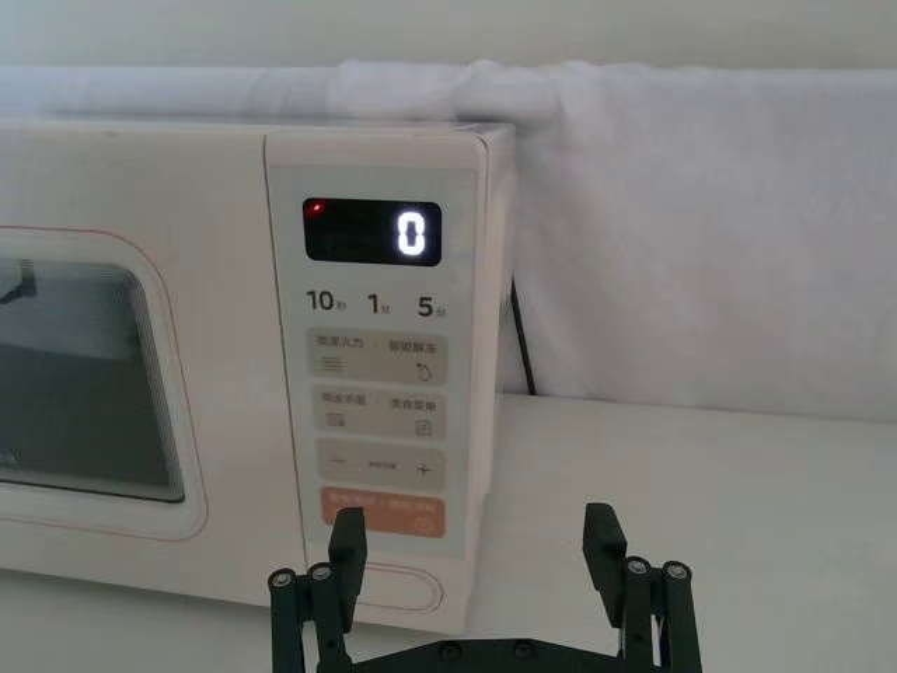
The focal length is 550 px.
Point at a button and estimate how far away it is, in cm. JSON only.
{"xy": [390, 512], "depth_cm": 25.3}
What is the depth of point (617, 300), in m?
0.496
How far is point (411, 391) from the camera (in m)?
0.228
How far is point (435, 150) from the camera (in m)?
0.192
